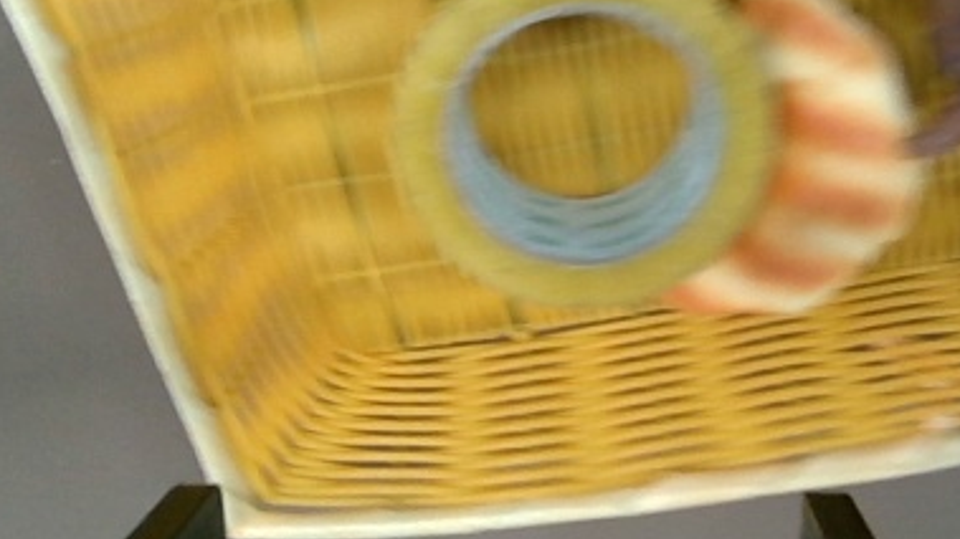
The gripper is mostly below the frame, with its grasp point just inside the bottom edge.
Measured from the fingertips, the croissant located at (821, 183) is 17 cm away.
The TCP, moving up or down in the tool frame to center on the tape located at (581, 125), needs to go 5 cm up.
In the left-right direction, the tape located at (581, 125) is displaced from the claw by 1 cm to the right.
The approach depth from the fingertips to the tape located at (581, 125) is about 18 cm.
